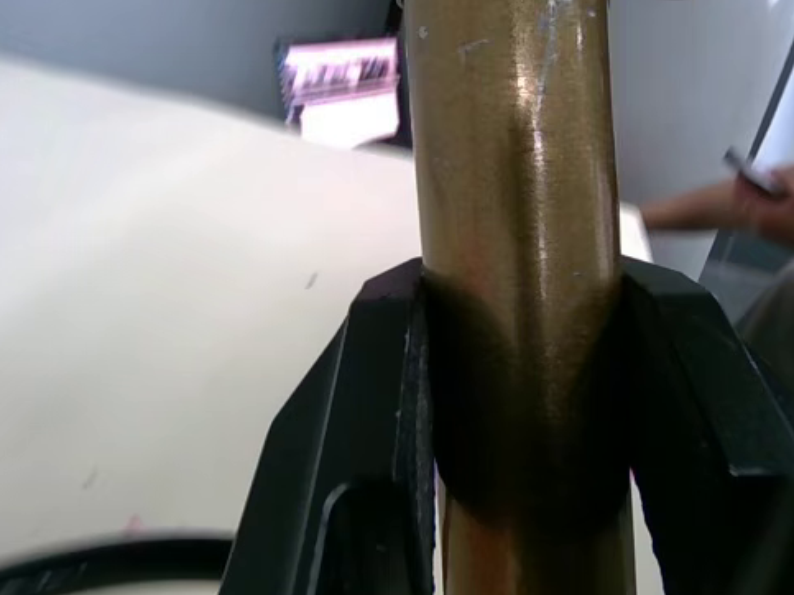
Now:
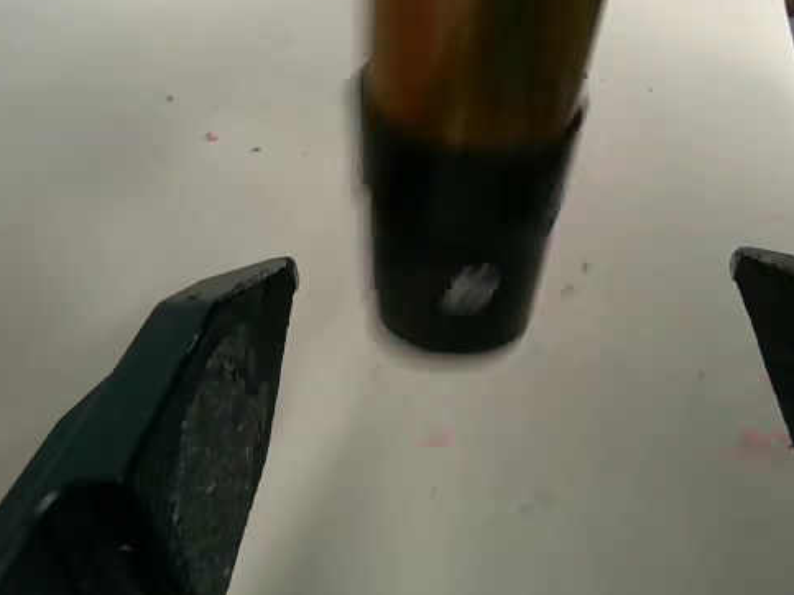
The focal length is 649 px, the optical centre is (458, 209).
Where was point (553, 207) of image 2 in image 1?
on the gripper
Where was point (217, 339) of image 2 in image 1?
on the gripper
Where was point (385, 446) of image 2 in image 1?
out of view
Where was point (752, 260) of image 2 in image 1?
on the gripper
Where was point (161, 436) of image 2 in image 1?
on the gripper
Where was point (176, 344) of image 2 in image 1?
on the gripper
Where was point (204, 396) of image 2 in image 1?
on the gripper
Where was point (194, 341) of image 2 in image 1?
on the gripper
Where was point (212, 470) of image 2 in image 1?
on the gripper
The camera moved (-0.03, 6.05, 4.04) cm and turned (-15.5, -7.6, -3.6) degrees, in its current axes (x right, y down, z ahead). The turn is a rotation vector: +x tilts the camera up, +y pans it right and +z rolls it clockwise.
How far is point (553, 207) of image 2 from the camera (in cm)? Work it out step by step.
Match in image 1: it moves with the camera, so can't triangulate
Estimated depth: about 8.5 cm
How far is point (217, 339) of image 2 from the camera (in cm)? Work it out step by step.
Match in image 1: it moves with the camera, so can't triangulate
Estimated depth: about 7.1 cm
